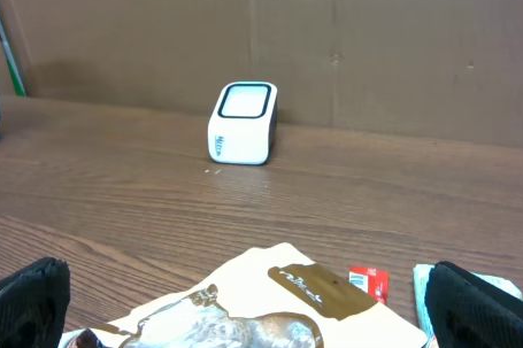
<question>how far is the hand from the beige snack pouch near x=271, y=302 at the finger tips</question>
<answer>20.9 cm.</answer>
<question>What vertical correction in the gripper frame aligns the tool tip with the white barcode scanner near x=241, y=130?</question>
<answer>13.2 cm down.</answer>
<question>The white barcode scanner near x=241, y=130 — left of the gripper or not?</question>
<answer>Yes.</answer>
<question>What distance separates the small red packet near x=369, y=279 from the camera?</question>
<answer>32.6 cm.</answer>
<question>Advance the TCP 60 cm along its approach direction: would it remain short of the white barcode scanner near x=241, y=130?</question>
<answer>No.</answer>
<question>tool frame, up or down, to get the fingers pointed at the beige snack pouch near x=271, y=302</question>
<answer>Down.</answer>
